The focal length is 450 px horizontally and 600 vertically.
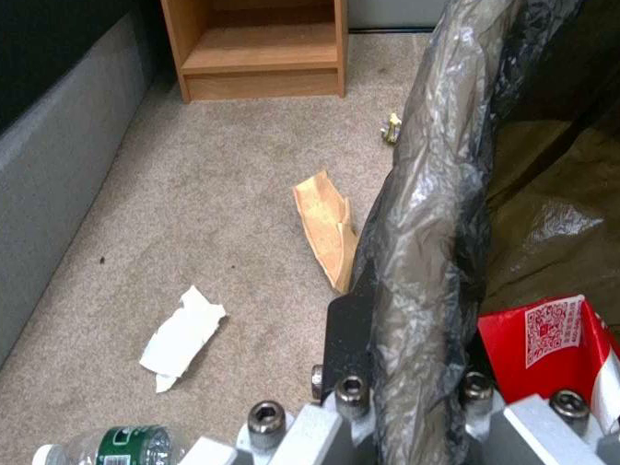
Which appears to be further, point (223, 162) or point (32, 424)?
point (223, 162)

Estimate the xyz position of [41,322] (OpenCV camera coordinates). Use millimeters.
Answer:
(-380, 97, 681)

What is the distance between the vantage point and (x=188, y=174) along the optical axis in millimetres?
863

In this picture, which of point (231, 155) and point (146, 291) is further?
point (231, 155)

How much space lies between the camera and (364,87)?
3.289ft

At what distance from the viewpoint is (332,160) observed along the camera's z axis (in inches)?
33.65

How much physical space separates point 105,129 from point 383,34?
2.185 feet

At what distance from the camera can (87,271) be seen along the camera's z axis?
736 millimetres

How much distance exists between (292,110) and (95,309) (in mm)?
481

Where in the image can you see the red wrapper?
[555, 345]

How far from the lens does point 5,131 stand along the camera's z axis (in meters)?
0.72

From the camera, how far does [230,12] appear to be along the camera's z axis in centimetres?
114.9

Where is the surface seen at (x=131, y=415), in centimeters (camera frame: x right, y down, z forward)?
(-21.7, 16.8, 57.2)

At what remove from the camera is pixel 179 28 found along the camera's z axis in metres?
0.99

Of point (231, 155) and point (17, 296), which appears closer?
point (17, 296)

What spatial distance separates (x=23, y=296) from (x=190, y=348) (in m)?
0.26

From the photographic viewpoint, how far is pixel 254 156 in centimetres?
87.7

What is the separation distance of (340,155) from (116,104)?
1.453ft
